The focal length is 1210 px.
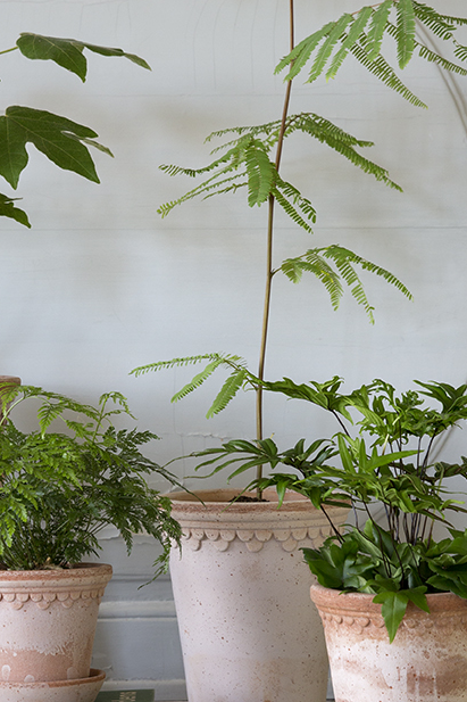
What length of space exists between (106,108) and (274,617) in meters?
0.65

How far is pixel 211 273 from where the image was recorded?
1.48 metres

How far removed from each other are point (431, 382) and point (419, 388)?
7 centimetres

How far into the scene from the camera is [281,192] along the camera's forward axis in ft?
4.54

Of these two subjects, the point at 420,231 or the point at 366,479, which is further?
the point at 420,231

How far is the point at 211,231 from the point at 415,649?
66 cm

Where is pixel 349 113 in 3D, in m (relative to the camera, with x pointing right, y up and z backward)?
(0.14, 0.29, -1.48)

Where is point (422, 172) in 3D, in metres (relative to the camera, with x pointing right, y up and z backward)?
(0.23, 0.22, -1.48)

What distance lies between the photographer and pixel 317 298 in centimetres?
147

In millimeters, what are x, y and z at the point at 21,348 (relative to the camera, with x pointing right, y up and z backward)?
(-259, 3, -1473)

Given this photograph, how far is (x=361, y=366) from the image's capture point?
4.83 ft

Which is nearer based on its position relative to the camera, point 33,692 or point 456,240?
point 33,692

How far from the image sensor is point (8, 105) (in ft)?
4.84

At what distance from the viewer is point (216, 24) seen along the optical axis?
4.85 ft

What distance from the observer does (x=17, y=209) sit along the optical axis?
4.26 ft

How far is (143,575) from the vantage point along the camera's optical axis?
1.47 metres

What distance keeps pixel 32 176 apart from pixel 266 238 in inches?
11.5

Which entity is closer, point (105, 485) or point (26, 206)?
point (105, 485)

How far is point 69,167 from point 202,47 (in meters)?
0.32

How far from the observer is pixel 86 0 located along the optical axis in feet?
4.84
